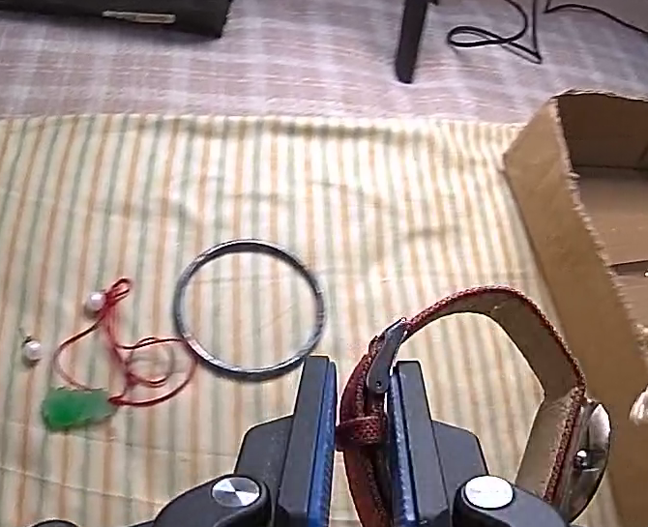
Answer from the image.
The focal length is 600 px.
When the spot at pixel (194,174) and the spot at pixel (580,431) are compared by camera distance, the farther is the spot at pixel (194,174).
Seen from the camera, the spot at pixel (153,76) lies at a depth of 33.8 cm.
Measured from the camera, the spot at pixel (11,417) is 22.6 cm away.
